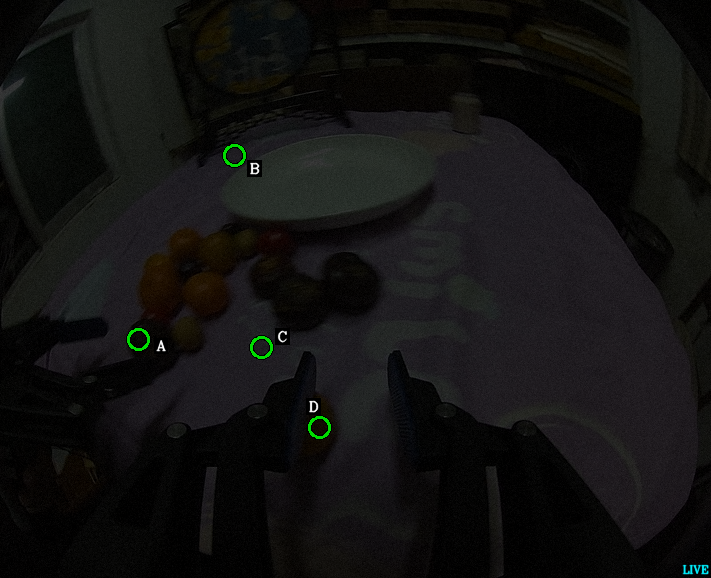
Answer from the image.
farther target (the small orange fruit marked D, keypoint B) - Keypoint B.
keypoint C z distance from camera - 17.6 centimeters.
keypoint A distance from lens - 14.5 centimeters.
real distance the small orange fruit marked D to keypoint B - 59.3 centimeters.
